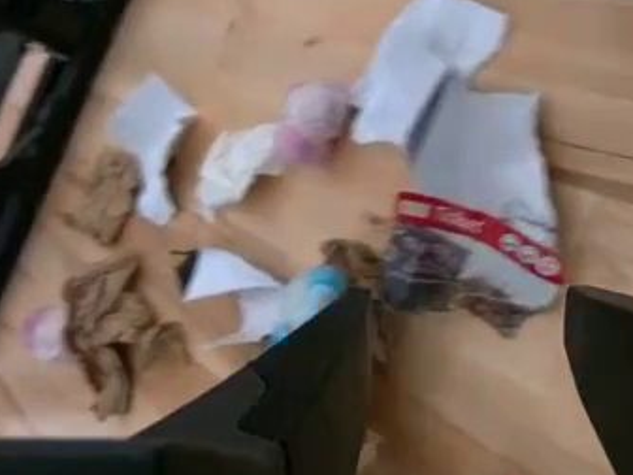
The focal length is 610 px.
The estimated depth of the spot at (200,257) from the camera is 14.9 inches.
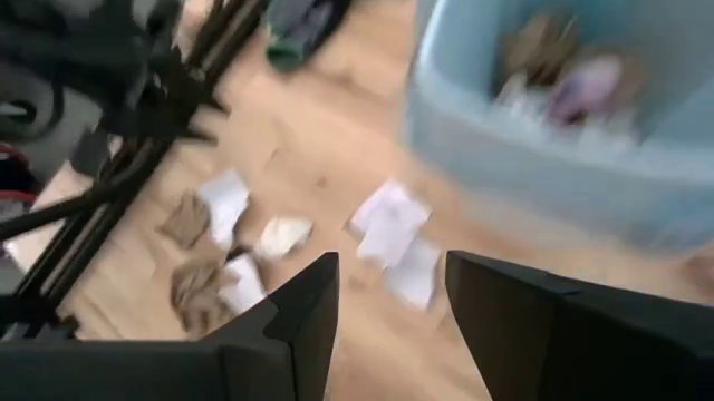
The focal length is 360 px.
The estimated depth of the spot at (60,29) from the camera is 10.8 inches.
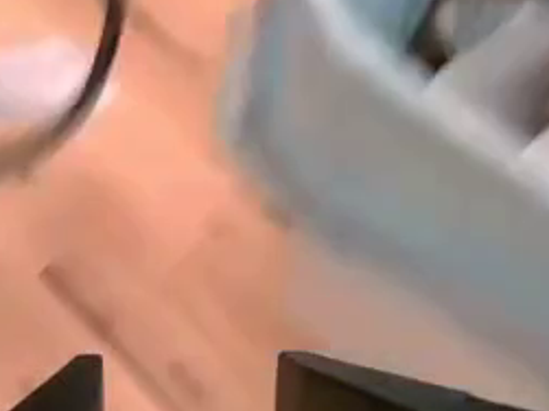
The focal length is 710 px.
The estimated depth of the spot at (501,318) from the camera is 8.3 inches.
